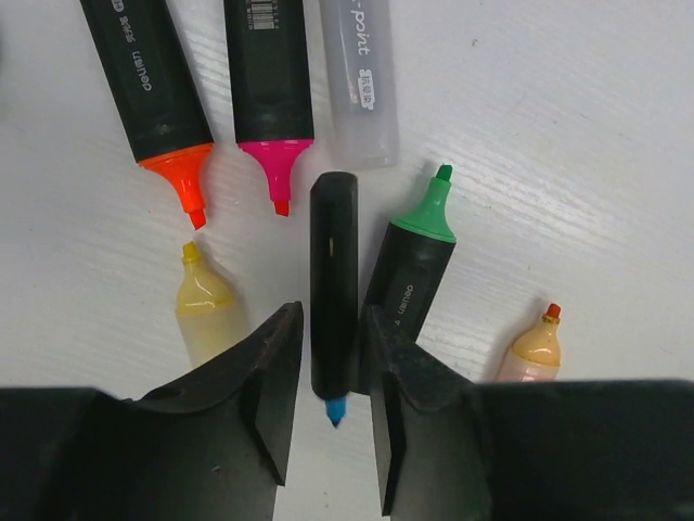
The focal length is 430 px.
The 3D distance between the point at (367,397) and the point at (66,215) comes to 142 millimeters.
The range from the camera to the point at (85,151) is 152 millimeters.
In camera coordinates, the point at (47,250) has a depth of 160 millimeters.
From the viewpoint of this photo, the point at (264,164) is 149 millimeters away.
